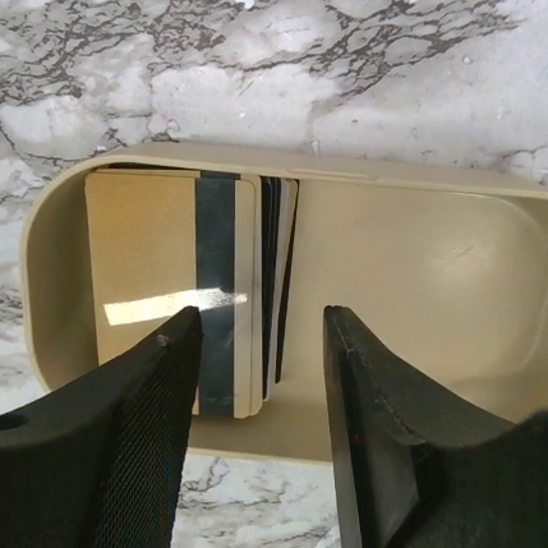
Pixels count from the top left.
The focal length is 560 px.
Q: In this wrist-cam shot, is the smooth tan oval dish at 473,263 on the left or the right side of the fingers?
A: right
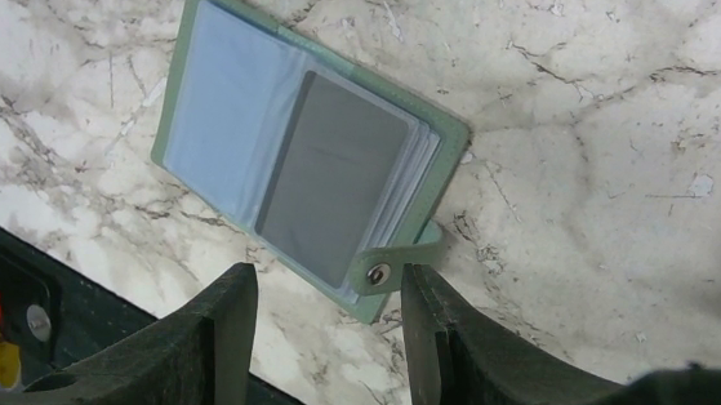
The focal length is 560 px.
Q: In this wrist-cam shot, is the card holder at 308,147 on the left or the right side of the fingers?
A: left
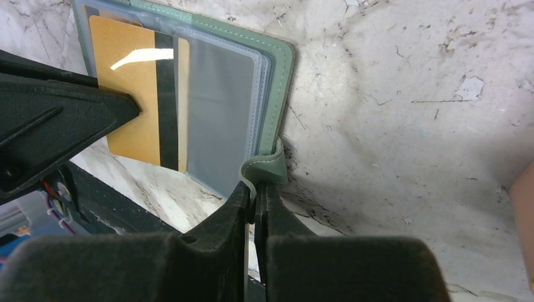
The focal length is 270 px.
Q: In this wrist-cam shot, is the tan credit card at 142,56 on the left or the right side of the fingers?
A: left
